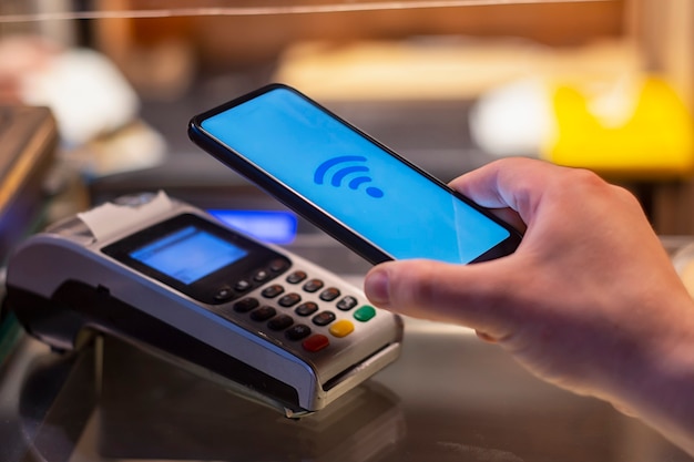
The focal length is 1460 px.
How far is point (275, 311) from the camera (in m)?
0.607
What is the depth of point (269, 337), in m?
0.588
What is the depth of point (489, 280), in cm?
52.5
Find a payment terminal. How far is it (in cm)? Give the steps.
Position in the image: (200, 301)
Opposite edges: (17, 248), (396, 358)
Apparent size = sqrt((396 - 17)^2 + (358 - 248)^2) = 395 px
Actual size ≈ 16.7 cm
Depth = focal length * actual size / apparent size = 1460 * 16.7 / 395 = 61.7 cm
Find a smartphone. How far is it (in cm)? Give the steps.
Position in the image: (348, 181)
Opposite edges: (208, 111), (504, 254)
Apparent size = sqrt((504 - 208)^2 + (254 - 111)^2) = 329 px
Actual size ≈ 13.4 cm
Depth = focal length * actual size / apparent size = 1460 * 13.4 / 329 = 59.5 cm
